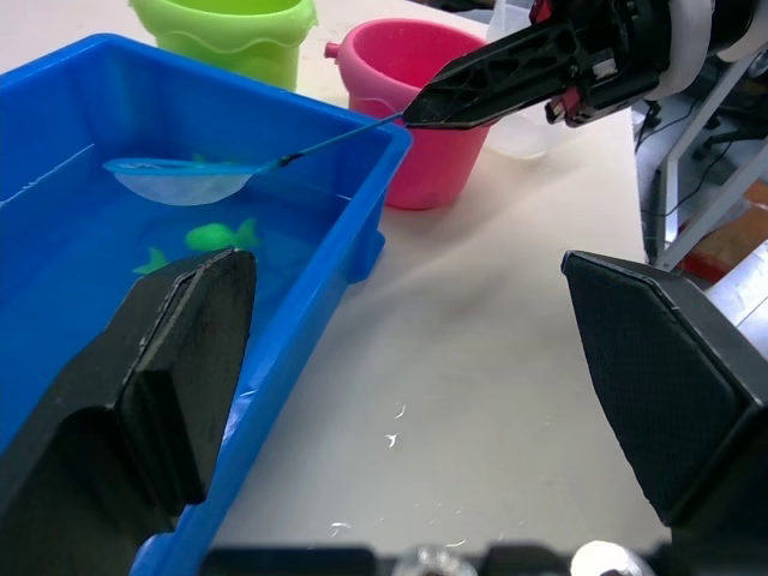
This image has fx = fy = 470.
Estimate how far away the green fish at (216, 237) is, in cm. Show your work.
Actual size ≈ 3.8 cm
Opposite edges: (185, 241), (254, 233)
Size in the image = √((254 − 185)² + (241 − 233)²) = 69 px
Distance from the camera = focal length × actual size ÷ size in the image = 470 × 3.8 ÷ 69 = 25.9 cm
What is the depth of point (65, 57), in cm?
24.0
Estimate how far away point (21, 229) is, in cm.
24.4
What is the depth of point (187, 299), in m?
0.07
